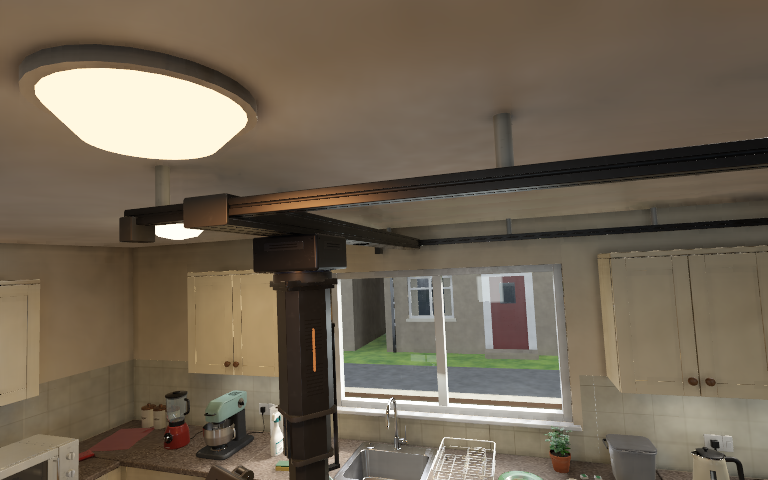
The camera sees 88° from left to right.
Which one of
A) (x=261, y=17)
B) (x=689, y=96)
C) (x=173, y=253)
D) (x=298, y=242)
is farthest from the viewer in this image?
(x=173, y=253)

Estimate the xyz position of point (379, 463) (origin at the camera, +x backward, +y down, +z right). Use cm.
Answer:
(-264.5, 148.3, -3.0)

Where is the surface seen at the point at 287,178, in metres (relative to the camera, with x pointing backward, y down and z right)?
(-1.160, -0.179, -0.281)

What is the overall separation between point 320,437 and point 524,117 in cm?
106.4

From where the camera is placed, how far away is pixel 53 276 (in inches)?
115.05

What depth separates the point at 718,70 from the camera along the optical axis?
0.59 m

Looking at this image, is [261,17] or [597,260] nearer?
[261,17]

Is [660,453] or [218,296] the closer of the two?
[660,453]

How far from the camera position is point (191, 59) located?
496mm

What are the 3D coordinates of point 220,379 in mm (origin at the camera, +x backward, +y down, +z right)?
(-3205, 1121, -1314)

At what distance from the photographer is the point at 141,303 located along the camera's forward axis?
11.461ft

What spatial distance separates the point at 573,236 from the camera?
7.894 ft

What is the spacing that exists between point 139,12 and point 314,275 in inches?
34.89

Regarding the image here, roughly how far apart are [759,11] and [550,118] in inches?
13.02

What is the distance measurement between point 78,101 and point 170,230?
1.57m

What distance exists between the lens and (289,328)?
1.21 metres

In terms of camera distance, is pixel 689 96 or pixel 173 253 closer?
pixel 689 96

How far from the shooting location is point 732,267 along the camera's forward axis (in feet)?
6.42

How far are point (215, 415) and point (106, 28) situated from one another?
108.99 inches

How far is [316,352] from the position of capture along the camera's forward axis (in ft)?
4.02

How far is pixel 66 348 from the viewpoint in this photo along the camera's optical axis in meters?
2.98

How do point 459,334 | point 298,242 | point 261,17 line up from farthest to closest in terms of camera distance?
point 459,334 → point 298,242 → point 261,17

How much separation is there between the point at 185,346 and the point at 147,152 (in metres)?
3.20
